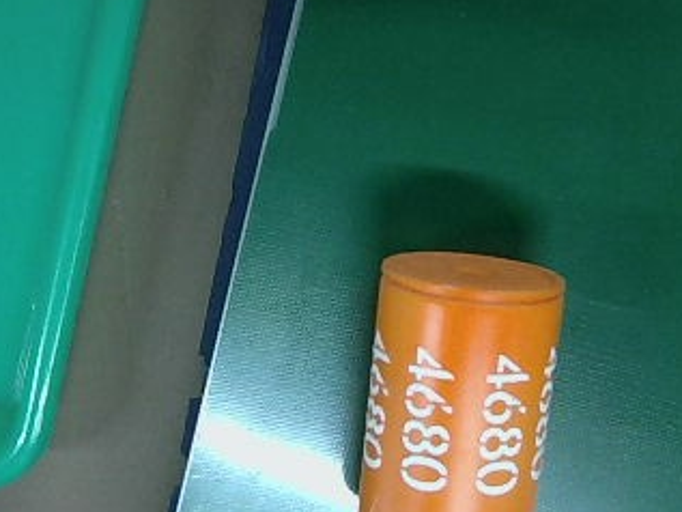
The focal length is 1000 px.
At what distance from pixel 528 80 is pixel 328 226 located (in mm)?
65

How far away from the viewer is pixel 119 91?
0.310m

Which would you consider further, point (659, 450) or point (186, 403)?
point (186, 403)

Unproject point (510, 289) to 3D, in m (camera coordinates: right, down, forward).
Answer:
(0.039, 0.008, 0.230)

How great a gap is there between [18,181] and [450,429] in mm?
182

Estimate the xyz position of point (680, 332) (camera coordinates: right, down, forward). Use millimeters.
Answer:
(92, 21, 268)

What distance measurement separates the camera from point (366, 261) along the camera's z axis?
269mm

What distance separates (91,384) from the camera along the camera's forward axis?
0.351m

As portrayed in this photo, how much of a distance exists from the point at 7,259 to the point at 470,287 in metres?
0.181

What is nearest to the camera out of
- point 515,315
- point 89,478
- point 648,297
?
point 515,315

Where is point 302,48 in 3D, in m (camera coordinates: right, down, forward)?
(-0.010, -0.054, 0.260)

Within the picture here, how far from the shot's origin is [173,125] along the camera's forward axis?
33.4 cm

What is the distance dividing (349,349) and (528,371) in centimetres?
5.7

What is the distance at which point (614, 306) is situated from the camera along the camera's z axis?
267mm

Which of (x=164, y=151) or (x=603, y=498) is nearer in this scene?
(x=603, y=498)

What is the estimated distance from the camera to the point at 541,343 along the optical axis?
0.234 m

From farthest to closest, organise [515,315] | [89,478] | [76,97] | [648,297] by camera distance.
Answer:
[89,478], [76,97], [648,297], [515,315]

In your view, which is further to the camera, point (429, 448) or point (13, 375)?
point (13, 375)

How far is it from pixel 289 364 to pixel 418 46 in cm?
9.2

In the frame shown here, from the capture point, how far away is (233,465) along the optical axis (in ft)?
0.918

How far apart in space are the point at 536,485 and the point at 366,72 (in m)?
0.114

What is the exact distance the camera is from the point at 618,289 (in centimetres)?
26.7

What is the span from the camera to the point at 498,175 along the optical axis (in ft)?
0.864
